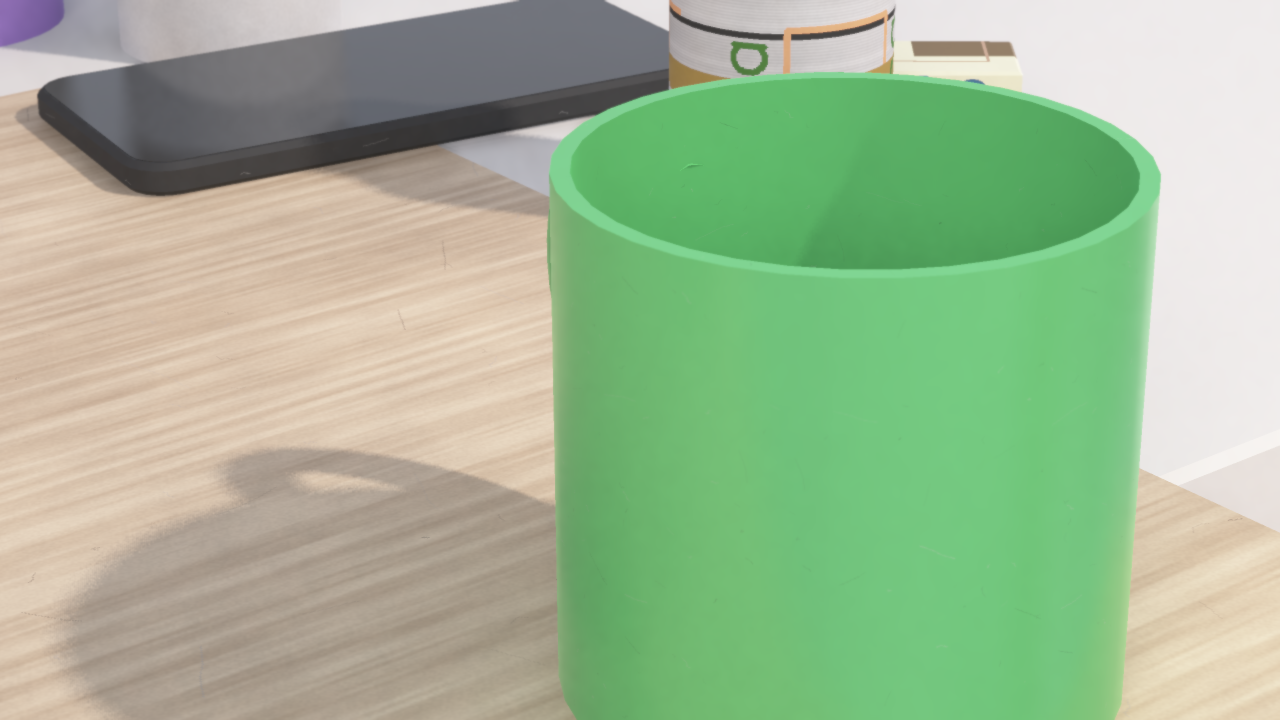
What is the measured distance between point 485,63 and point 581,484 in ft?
1.024

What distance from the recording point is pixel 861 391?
369 mm

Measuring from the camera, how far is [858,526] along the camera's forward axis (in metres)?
0.377

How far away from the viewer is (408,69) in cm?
69.4

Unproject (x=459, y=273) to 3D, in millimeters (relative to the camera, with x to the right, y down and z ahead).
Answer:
(-39, -18, 590)

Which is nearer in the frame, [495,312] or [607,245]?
[607,245]

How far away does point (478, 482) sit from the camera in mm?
497

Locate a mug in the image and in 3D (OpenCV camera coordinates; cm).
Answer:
(847, 406), at (2.8, 0.6, 37.0)

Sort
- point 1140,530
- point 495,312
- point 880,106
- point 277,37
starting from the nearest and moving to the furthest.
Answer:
1. point 880,106
2. point 1140,530
3. point 495,312
4. point 277,37

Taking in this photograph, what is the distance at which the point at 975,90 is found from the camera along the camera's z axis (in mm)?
435

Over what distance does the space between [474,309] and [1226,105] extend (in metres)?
0.224

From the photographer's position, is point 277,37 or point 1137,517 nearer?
point 1137,517

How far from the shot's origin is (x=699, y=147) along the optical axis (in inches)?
17.28

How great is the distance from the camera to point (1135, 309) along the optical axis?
0.389m

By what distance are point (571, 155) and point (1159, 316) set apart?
0.199 m

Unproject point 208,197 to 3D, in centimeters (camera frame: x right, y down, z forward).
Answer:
(-9.9, -3.7, 63.4)

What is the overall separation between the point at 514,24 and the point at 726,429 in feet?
1.214

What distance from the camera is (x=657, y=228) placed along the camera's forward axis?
439 millimetres
